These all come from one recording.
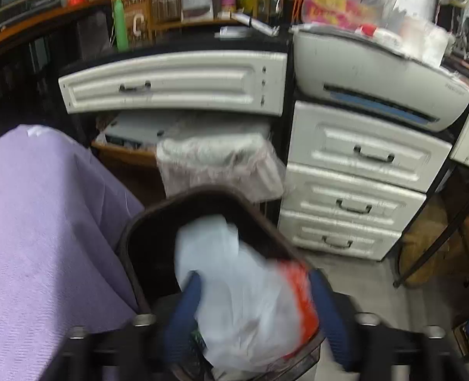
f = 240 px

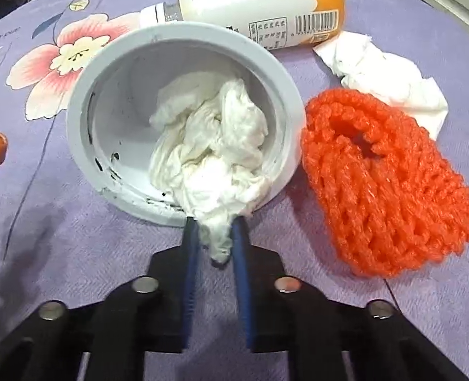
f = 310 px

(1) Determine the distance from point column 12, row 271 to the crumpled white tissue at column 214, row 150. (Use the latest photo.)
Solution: 130mm
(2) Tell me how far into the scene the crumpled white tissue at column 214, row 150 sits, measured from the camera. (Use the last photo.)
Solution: 122mm
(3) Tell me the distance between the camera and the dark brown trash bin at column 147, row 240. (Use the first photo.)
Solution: 370mm
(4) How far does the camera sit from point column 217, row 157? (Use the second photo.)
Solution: 122mm
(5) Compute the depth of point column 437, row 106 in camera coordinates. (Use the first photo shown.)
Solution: 338mm
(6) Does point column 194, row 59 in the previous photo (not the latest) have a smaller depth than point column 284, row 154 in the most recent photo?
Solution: No
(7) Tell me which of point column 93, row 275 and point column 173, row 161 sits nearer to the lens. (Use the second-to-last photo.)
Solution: Point column 93, row 275
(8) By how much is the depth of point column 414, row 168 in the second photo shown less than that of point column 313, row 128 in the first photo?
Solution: 424mm
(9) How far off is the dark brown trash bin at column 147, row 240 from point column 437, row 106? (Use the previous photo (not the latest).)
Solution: 628mm
